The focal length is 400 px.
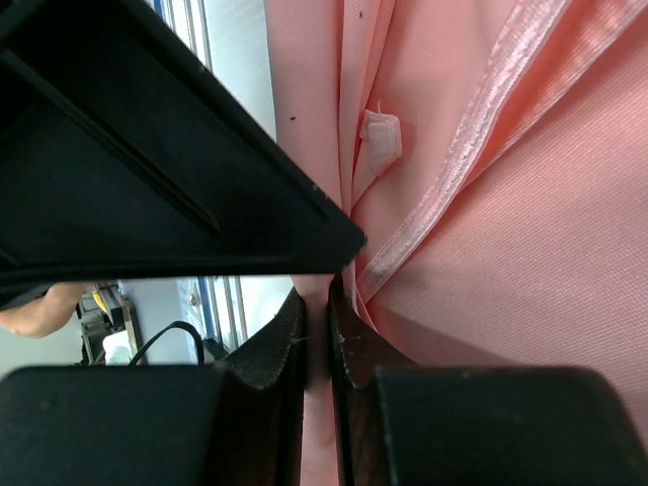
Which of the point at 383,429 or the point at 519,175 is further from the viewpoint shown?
the point at 519,175

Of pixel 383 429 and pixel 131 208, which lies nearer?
pixel 383 429

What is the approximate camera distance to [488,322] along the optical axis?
9.7 centimetres

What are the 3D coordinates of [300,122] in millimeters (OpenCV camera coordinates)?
(-6, -35, 113)

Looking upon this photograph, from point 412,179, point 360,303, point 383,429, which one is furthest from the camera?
point 360,303

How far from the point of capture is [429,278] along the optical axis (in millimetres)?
110

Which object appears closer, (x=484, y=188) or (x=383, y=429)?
(x=383, y=429)

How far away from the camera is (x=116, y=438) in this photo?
30 mm

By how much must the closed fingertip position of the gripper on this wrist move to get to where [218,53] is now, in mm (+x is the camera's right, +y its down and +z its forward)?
(-51, -117, 50)

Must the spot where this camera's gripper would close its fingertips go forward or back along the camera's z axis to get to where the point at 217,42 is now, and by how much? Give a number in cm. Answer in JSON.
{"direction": "forward", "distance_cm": 4.8}

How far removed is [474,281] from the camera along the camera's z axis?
0.322 feet

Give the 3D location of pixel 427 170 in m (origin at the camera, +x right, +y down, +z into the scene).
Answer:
(0.028, -0.019, 0.104)

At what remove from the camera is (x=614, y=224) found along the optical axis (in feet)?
0.236

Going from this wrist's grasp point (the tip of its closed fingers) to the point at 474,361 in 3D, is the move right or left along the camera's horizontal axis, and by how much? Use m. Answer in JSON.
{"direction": "right", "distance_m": 0.042}

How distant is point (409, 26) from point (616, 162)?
6.0cm

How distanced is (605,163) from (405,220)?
5.0cm

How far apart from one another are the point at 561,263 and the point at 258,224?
65 millimetres

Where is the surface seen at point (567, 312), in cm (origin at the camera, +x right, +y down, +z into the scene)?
(5.1, 1.4, 8.2)

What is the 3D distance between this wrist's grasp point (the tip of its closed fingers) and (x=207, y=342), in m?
0.177

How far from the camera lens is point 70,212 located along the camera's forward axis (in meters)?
0.082

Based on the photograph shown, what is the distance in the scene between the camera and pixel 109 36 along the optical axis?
0.258 feet

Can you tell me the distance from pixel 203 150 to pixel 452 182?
2.28 inches

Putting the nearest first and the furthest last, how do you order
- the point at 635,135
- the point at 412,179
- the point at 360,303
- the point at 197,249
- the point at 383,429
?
the point at 383,429
the point at 635,135
the point at 197,249
the point at 412,179
the point at 360,303

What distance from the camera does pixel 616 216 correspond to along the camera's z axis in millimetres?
71

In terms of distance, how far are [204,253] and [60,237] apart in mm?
29

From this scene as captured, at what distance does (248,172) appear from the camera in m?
0.088

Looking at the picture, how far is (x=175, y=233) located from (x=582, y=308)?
0.283 feet
